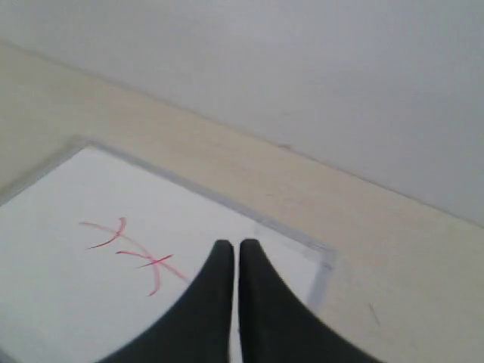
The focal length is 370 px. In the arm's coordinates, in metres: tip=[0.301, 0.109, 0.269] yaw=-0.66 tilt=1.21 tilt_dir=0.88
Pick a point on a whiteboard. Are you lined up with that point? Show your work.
Whiteboard: at (60, 287)
Going straight down, the gripper lands: below the picture
Gap right in the picture ≈ -0.161 m
Gap up in the picture ≈ 0.150 m
Picture right, in the arm's axes = (cos(yaw), sin(yaw)) = (cos(-0.66), sin(-0.66)) = (0.790, -0.613)
Picture up, in the arm's axes = (-sin(yaw), cos(yaw)) = (0.613, 0.790)
Move = gap right * picture right + gap up * picture up = -0.161 * (0.790, -0.613) + 0.150 * (0.613, 0.790) = (-0.035, 0.217) m
New position = tip + move = (0.301, 0.109) + (-0.035, 0.217) = (0.266, 0.326) m
Distance to move = sqrt((-0.035)^2 + 0.217^2) = 0.220 m
Lined up (within 0.02 m)? 0.220 >= 0.02, so no
